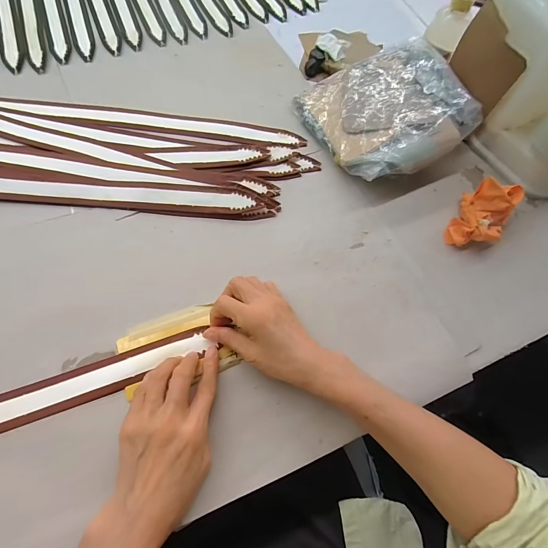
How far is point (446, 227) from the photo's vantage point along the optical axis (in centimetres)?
42.8

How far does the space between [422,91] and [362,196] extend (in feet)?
0.589

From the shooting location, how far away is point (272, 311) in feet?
0.985

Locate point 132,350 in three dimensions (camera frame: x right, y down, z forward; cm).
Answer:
(-14.9, 8.0, 33.0)

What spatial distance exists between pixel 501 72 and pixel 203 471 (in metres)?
0.599

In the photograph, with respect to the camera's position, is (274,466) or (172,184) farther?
(172,184)

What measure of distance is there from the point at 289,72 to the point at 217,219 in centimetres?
32.6

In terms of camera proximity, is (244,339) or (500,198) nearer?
(244,339)

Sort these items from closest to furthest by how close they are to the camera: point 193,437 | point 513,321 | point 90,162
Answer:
point 193,437 → point 513,321 → point 90,162

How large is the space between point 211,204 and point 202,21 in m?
0.434

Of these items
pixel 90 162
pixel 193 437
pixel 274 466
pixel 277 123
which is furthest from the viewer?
pixel 277 123

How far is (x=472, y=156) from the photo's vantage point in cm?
50.0

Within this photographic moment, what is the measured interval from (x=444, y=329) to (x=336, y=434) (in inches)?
6.78

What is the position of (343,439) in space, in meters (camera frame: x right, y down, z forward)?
(0.067, 0.160, 0.305)

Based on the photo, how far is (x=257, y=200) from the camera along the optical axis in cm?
41.1

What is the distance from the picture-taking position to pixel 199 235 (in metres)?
0.400

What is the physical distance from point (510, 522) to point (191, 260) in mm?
378

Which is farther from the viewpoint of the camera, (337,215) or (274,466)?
(337,215)

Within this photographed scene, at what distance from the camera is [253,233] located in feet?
1.341

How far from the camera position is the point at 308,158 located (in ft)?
1.514

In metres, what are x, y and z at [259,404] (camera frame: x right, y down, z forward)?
(-0.014, 0.130, 0.314)

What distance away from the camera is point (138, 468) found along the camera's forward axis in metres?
0.248

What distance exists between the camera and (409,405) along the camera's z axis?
284 mm
